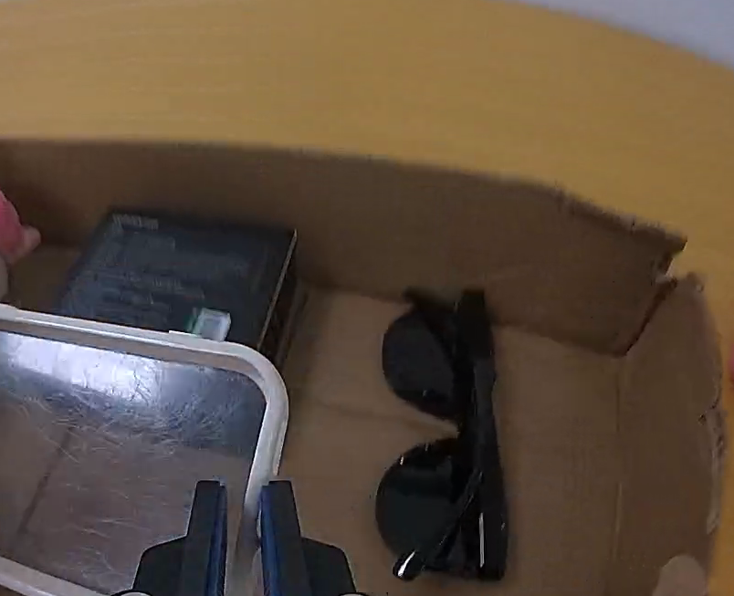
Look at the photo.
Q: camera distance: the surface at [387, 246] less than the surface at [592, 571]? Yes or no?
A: No
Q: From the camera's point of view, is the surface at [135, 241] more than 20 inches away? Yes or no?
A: No
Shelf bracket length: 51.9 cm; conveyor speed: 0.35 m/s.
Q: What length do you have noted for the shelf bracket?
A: The shelf bracket's length is noted as 51.9 cm.
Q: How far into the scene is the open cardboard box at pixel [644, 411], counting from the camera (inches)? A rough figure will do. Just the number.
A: 9
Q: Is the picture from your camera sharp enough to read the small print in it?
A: No, the image is rather soft, and the small print is too blurry to read.
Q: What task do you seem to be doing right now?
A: I seem to be picking up or placing a clear, pale-rimmed item in a cardboard box.
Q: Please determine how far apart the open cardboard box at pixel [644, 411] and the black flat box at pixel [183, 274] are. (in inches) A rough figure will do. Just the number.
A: 9
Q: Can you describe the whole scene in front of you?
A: An open cardboard box with torn edges sits on a yellowish wood-look surface. Inside it are a pair of black sunglasses, a dark box with printing on it, and a scratched clear item with a pale rim. My gripper's two dark fingers are at the bottom of the view, and a bit of something pink shows at the left edge.
